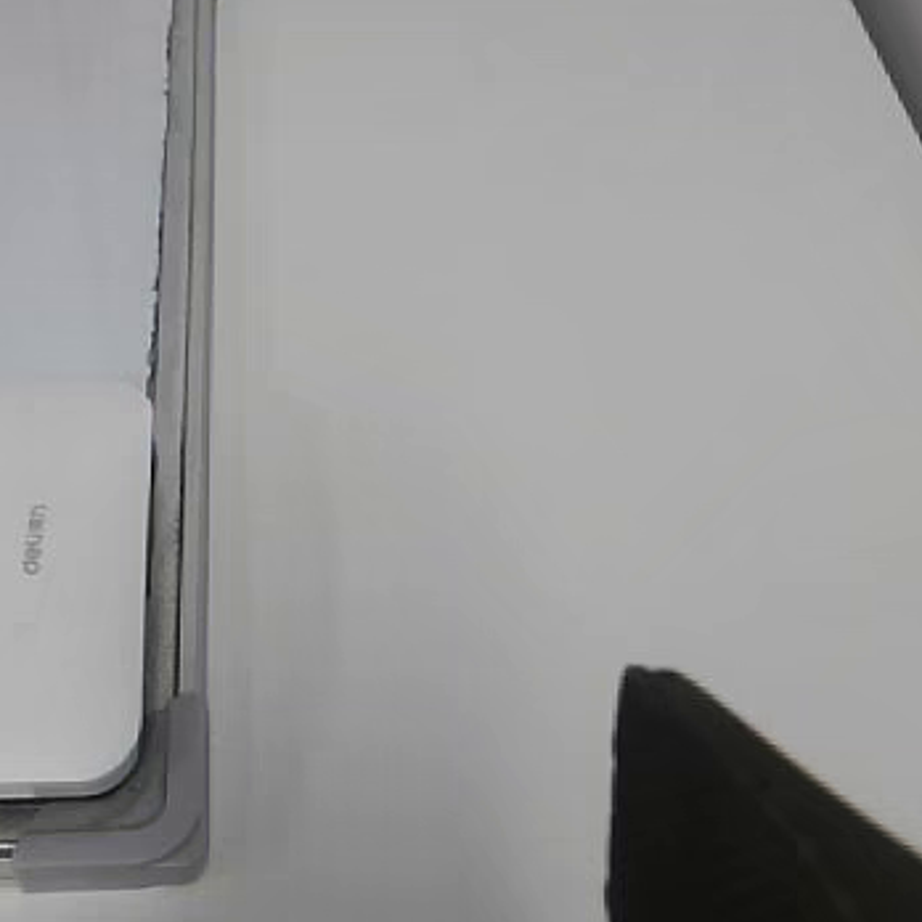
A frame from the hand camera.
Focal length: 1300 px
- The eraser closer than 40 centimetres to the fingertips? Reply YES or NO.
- YES
